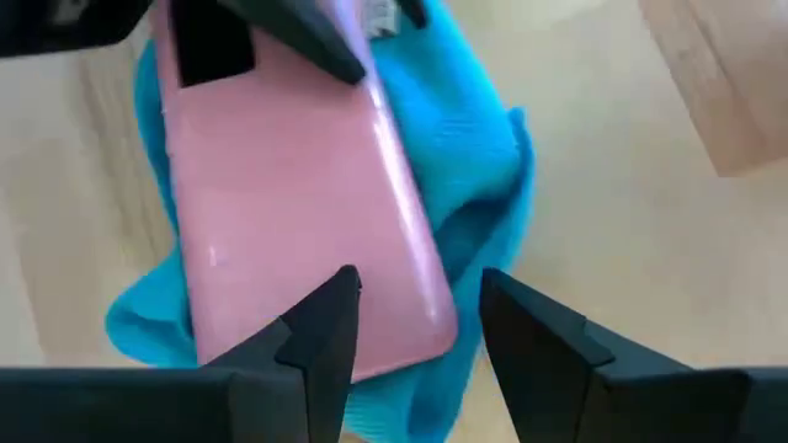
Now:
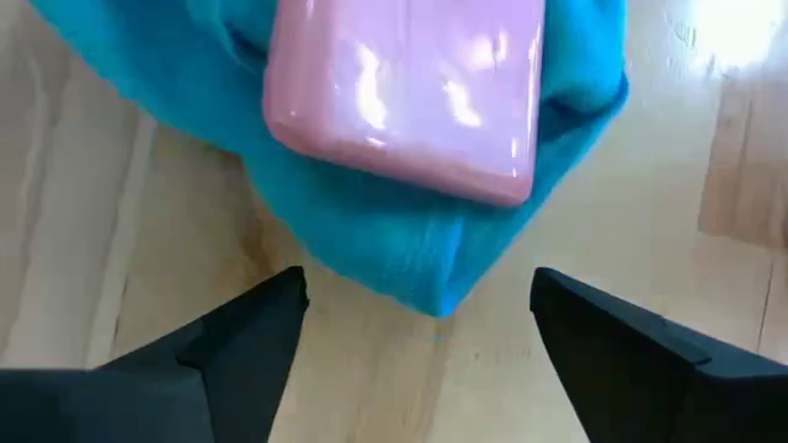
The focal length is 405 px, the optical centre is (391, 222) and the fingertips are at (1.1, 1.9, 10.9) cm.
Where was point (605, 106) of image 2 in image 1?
[517, 176]
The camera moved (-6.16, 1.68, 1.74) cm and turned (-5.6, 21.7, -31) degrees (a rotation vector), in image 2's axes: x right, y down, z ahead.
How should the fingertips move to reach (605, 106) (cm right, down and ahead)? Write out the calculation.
In image 1: (517, 176)
Lens distortion: small
Without the rotation = (517, 176) rotated by (5.6, -21.7, 31) degrees = (383, 169)
Shift in x = 383 - 605 = -222 px
Pixels from centre = 383 - 391 = -8 px
Depth = (focal length * move right - pixels from centre * move ahead) / shift = (405 * (-6.16) - (-8) * 1.74) / (-222) = (-2494.8 - (-13.92)) / (-222) = -2480.88 / (-222) = 11.2 cm
Right of the camera = (x - centre x) * depth / focal length = (605 - 391) * 11.2 / 405 = 5.9 cm
Down from the camera = (y - centre y) * depth / focal length = (106 - 222) * 11.2 / 405 = -3.2 cm
Offset = (right, down, depth) - fingertips = (5.9, -3.2, 11.2) - (1.1, 1.9, 10.9) = (4.8, -5.1, 0.3) cm
Between the fingers? no
